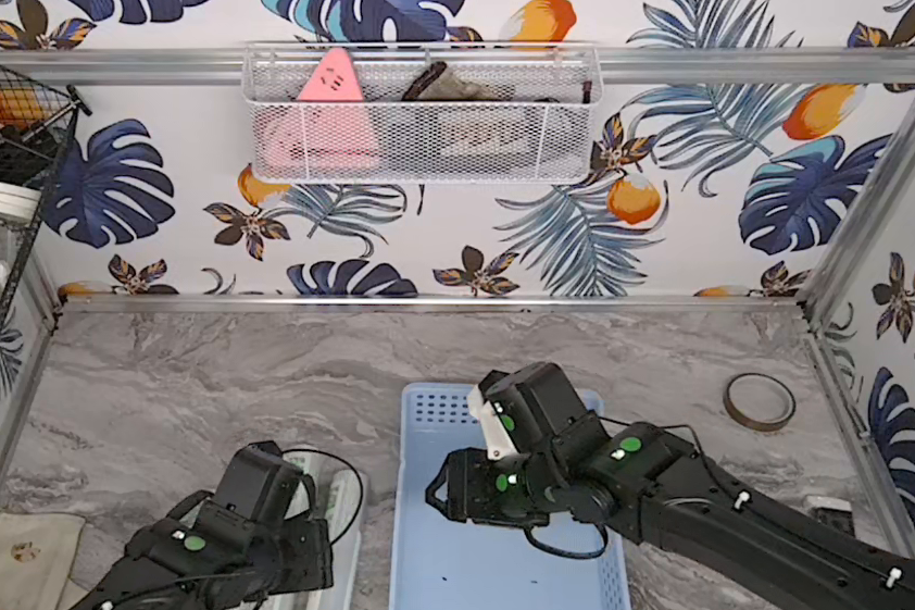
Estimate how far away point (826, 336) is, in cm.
125.7
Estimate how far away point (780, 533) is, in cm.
52.2
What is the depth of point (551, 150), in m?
0.905
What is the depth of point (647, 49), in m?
0.962
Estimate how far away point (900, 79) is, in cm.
98.4
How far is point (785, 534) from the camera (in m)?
0.521
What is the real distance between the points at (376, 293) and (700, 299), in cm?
51.3
